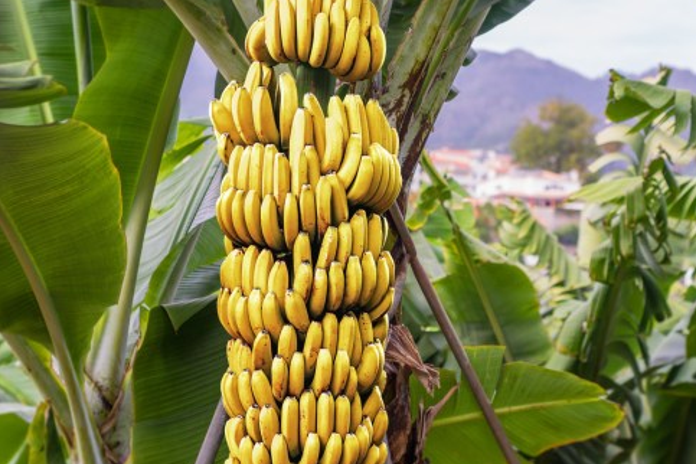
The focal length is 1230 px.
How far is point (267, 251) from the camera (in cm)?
259.2
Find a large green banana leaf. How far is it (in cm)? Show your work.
Position in the image: (137, 91)
Edges: (124, 218), (144, 10)
Size in pixels = √((144 − 124)² + (218 − 10)²) = 209 px
Actual size ≈ 60.4 cm
Distance = focal length × actual size ÷ size in pixels = 1230 × 60.4 ÷ 209 = 355.5 cm
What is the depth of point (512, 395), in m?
3.90
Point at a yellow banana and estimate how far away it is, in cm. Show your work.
Position in the image: (335, 35)
Edges: (332, 68), (337, 3)
Size in pixels = √((337 − 332)² + (68 − 3)²) = 65 px
Actual size ≈ 13.9 cm
Distance = focal length × actual size ÷ size in pixels = 1230 × 13.9 ÷ 65 = 263.0 cm
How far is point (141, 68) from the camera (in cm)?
357.1
